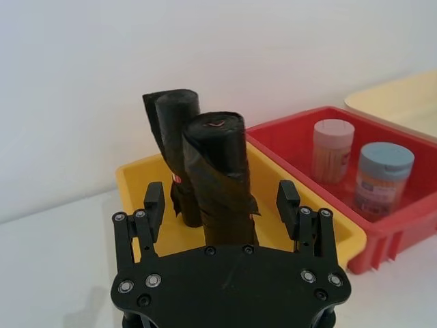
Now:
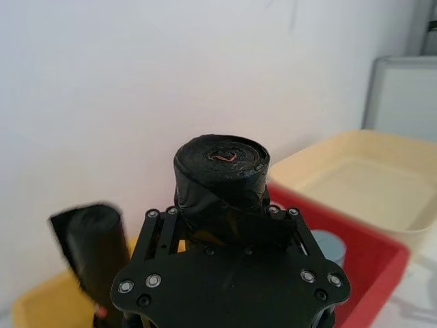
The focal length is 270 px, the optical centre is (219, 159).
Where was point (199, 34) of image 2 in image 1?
out of view
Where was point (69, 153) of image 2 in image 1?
[137, 93]
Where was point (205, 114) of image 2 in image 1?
[251, 59]
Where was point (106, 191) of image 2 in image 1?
hidden
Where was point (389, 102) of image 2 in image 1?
out of view
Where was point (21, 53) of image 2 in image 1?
[99, 11]
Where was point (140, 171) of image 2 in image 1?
hidden
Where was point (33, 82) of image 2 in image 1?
[108, 34]
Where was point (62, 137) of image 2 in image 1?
[131, 79]
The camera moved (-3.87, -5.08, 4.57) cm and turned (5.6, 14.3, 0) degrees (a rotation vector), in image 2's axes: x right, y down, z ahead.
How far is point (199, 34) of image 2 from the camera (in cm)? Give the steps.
In image 1: out of view, so can't triangulate
Depth by eye ≈ 35.2 cm
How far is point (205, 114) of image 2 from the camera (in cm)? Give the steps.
In image 1: (251, 59)
Lens distortion: small
With the camera's turn undone = (251, 59) rotated by (-5.6, -14.3, 0) degrees = (183, 88)
Shift in y = 88 - 114 = -26 px
Pixels from centre = 88 - 159 = -71 px
Depth = (focal length * move down - pixels from centre * move ahead) / shift = (270 * (-5.08) - (-71) * 4.57) / (-26) = (-1371.6 - (-324.47)) / (-26) = -1047.13 / (-26) = 40.3 cm
